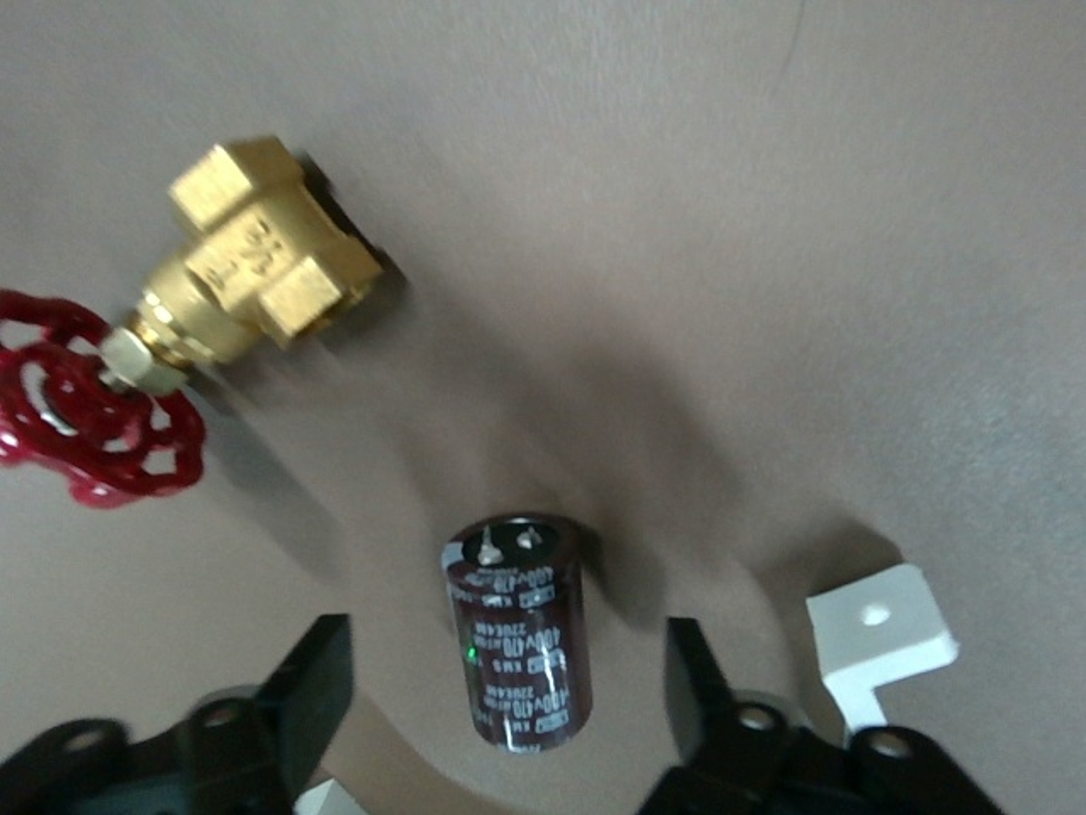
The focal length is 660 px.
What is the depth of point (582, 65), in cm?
12.2
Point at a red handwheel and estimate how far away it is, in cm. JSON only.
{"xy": [131, 467], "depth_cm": 13.1}
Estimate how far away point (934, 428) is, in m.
0.135
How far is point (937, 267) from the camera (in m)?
0.124
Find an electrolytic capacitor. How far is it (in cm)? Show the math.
Location: (518, 637)
Opposite edges: (508, 514), (526, 753)
Apparent span = √((526 - 508)² + (753 - 514)²) = 240 px
Actual span ≈ 5.3 cm
Distance = focal length × actual span / apparent span = 660 × 5.3 / 240 = 14.6 cm
